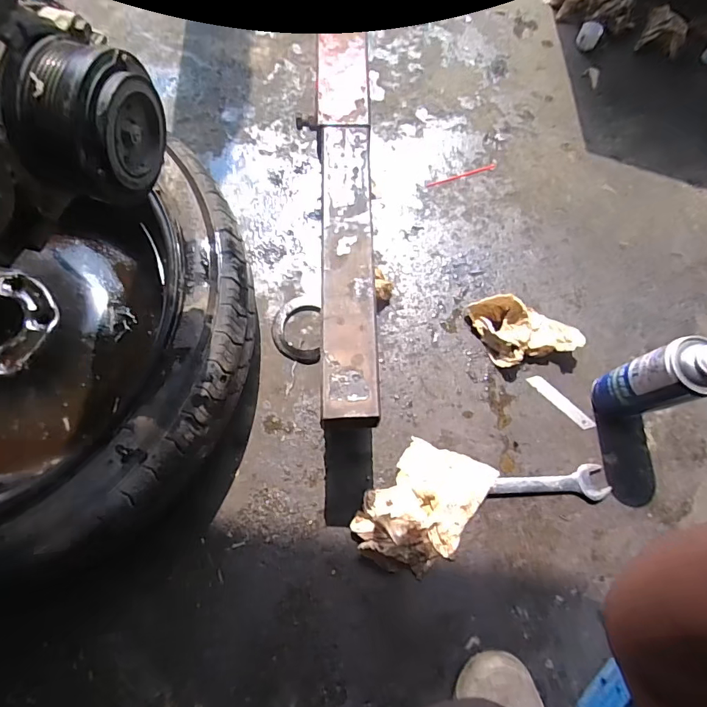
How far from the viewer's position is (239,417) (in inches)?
23.01

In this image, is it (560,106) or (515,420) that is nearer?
(515,420)

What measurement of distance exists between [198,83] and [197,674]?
0.87 meters

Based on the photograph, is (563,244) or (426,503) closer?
(426,503)

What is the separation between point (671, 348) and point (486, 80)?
58.3 centimetres

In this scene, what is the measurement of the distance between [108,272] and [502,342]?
1.845 ft

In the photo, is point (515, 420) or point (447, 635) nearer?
point (447, 635)

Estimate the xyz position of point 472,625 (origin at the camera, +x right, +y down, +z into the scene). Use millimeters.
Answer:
(139, 320, 533)

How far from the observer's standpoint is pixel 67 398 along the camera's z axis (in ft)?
1.93

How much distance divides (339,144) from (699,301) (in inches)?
22.77

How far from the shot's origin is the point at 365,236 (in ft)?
1.70

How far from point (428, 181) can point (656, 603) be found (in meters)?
0.65

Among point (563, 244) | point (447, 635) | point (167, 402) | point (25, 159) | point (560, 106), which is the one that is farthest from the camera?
point (560, 106)

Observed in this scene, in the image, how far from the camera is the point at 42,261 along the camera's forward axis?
64.2cm

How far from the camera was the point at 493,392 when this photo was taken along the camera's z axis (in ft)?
2.03

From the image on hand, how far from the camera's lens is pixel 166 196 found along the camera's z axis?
1.778 ft

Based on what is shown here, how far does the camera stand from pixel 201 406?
47.5cm

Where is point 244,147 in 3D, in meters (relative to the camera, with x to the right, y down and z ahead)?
(-0.177, -0.334, 0.738)

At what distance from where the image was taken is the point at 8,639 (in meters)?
0.51

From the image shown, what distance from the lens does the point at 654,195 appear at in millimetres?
728

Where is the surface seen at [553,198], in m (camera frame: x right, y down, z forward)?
(0.318, -0.247, 0.724)

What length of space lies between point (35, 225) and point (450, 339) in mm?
486

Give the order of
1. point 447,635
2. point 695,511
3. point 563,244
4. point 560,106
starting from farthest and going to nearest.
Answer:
point 560,106, point 563,244, point 695,511, point 447,635
